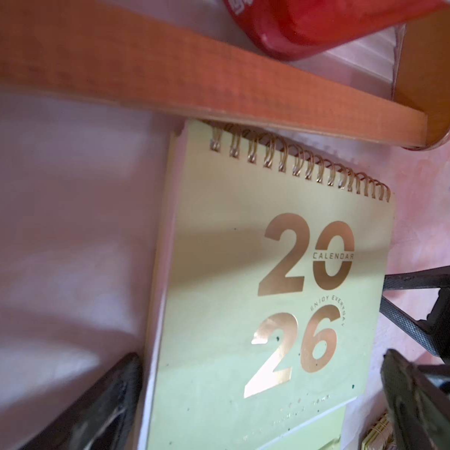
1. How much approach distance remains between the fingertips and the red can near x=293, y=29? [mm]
39 millimeters or so.
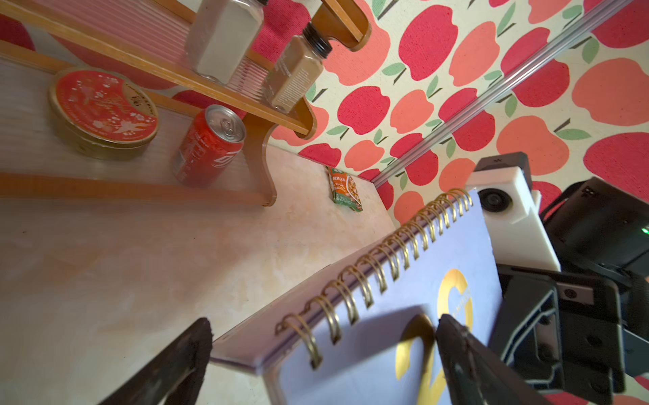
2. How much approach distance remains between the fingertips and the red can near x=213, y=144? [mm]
210 millimeters or so.
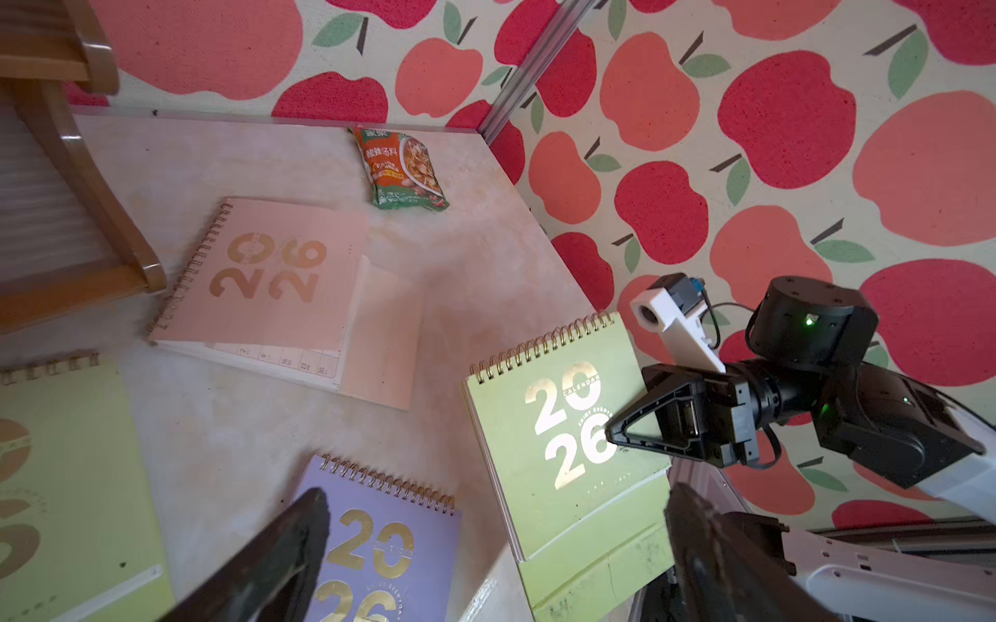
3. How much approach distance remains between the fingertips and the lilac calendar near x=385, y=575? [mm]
99 millimeters or so.
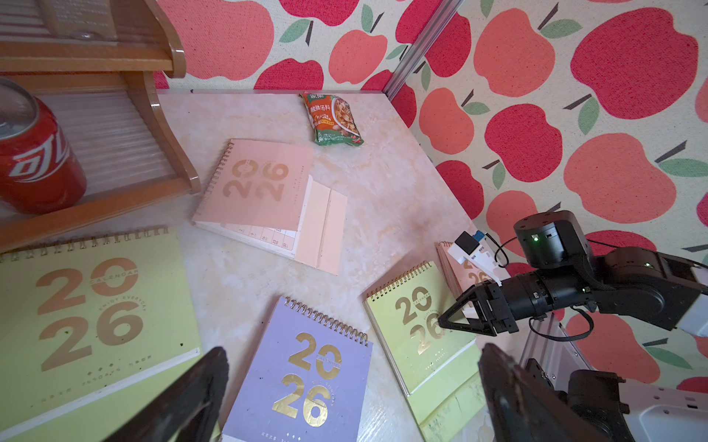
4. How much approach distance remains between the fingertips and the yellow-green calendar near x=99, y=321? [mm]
104 millimeters or so.
